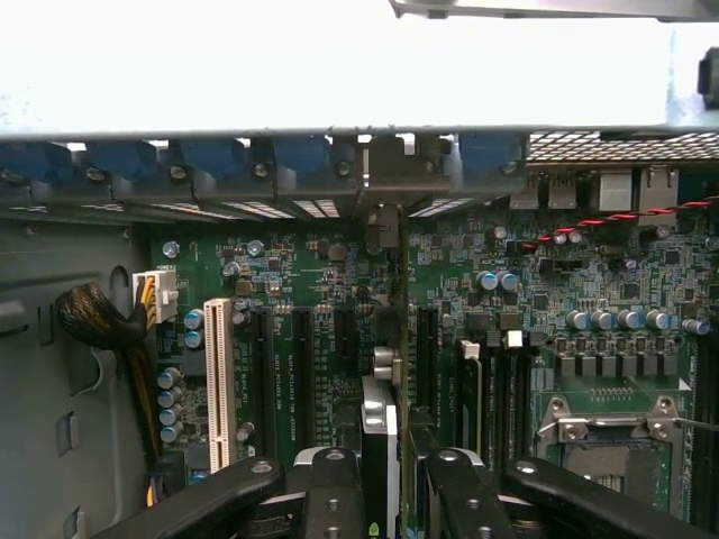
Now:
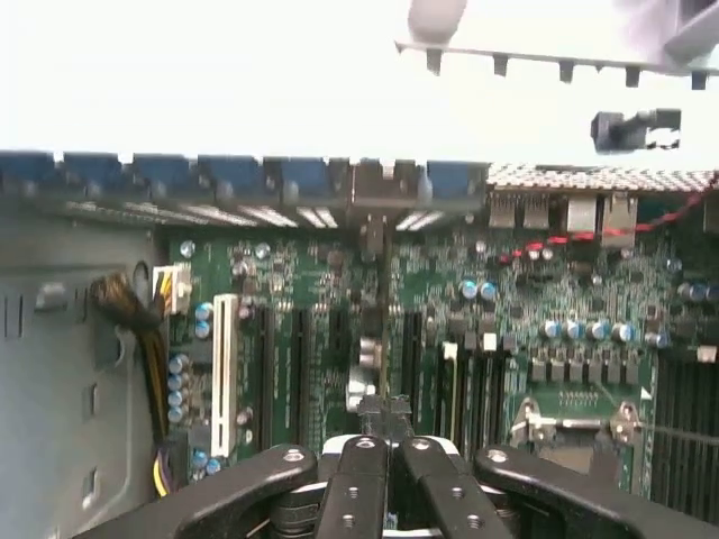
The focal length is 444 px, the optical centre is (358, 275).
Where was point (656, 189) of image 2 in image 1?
[702, 157]
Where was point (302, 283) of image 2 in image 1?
[302, 281]
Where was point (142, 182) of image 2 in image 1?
[100, 176]
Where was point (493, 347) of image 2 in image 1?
[519, 344]
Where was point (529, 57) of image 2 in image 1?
[545, 15]
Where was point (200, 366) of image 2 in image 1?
[193, 379]
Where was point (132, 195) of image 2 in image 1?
[89, 197]
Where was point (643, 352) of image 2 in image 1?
[680, 339]
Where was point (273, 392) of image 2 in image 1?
[276, 403]
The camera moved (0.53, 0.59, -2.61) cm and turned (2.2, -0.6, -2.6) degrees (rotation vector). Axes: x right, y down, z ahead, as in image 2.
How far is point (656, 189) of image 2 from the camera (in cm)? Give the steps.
In image 1: (702, 157)
Lens distortion: small
Without the rotation = (702, 157) rotated by (-2.2, 0.6, 2.6) degrees = (711, 190)
Shift in x = 711 - 656 = 55 px
Pixels from centre = 711 - 358 = 353 px
Depth = (focal length * move right - pixels from centre * move ahead) / shift = (444 * 0.53 - 353 * (-2.61)) / 55 = (235.32 - (-921.33)) / 55 = 1156.65 / 55 = 21.0 cm
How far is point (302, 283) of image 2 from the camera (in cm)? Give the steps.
In image 1: (302, 281)
Lens distortion: small
Without the rotation = (302, 281) rotated by (-2.2, 0.6, 2.6) degrees = (306, 296)
Shift in y = 296 - 283 = 13 px
Pixels from centre = 296 - 275 = 21 px
Depth = (focal length * move down - pixels from centre * move ahead) / shift = (444 * 0.59 - 21 * (-2.61)) / 13 = (261.96 - (-54.81)) / 13 = 316.77 / 13 = 24.4 cm
